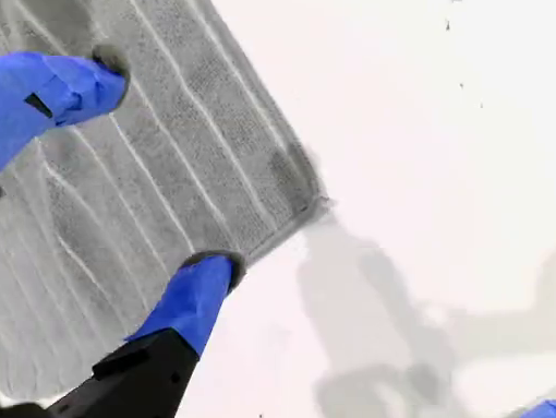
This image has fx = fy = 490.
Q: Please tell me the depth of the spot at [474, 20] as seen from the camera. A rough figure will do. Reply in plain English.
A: The depth of the spot at [474, 20] is 7 inches.
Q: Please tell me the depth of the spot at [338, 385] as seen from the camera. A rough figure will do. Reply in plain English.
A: The depth of the spot at [338, 385] is 9 inches.
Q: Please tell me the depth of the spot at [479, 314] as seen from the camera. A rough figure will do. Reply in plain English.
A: The depth of the spot at [479, 314] is 7 inches.
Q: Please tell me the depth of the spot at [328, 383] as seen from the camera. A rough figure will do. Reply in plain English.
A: The depth of the spot at [328, 383] is 9 inches.
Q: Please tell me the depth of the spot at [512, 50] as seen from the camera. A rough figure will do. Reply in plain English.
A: The depth of the spot at [512, 50] is 7 inches.
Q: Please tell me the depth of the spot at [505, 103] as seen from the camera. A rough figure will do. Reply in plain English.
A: The depth of the spot at [505, 103] is 7 inches.
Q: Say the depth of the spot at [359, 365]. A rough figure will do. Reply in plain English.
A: Looking through the camera, the spot at [359, 365] is about 8 inches away.
